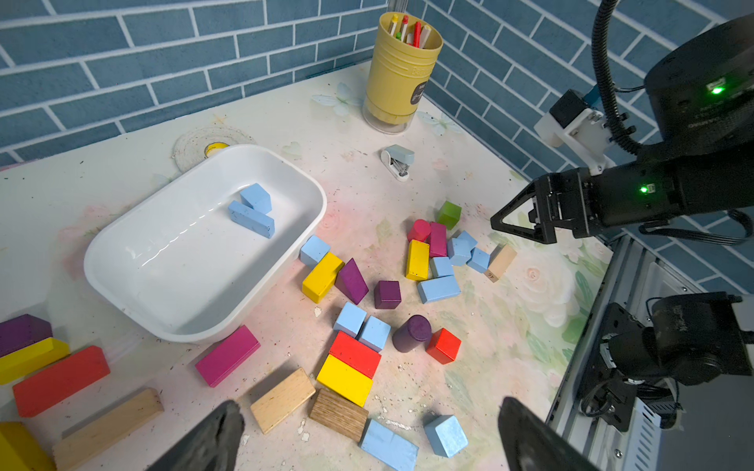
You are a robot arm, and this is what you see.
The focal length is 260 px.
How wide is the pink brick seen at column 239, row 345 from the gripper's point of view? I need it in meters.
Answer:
0.030
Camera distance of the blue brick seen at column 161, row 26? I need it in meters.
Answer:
0.376
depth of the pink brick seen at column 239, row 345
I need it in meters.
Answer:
0.292
